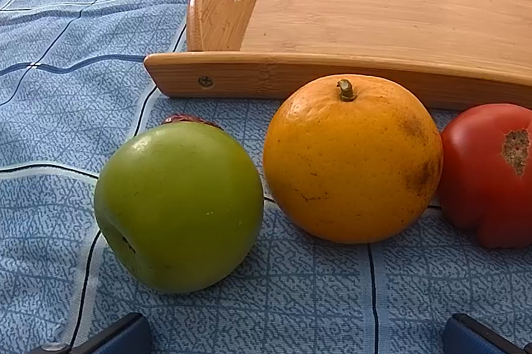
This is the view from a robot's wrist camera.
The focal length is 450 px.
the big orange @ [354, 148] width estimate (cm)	6.3
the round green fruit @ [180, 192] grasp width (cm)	5.4
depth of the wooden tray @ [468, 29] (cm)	28.3
